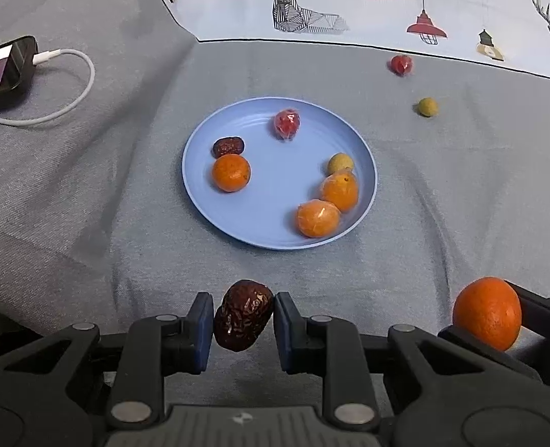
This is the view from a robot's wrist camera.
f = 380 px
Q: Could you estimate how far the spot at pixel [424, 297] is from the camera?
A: 34.0 cm
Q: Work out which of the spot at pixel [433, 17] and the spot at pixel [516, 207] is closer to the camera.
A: The spot at pixel [516, 207]
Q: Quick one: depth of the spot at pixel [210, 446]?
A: 5.3 cm
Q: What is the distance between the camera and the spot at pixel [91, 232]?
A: 25.9 cm
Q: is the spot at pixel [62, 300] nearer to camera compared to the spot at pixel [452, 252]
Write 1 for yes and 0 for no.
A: 1
